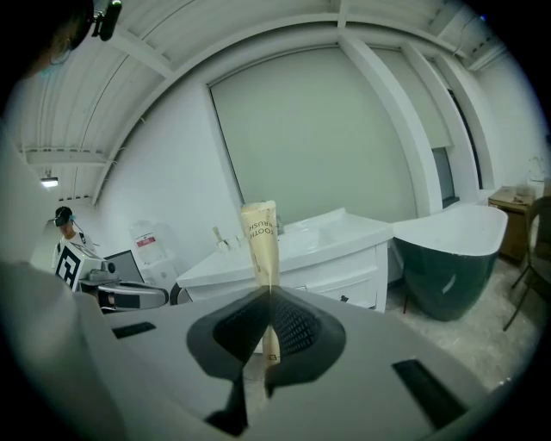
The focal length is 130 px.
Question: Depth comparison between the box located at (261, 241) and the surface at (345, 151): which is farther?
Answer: The surface at (345, 151).

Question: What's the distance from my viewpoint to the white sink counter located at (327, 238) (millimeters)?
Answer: 608 mm.

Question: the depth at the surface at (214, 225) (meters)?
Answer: 1.014 m.

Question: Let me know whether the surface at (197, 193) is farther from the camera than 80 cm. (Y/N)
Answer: Y.

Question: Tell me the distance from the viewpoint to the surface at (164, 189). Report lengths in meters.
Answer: 1.056 m.

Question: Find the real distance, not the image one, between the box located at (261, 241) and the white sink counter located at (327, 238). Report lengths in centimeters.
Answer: 56.0 cm.

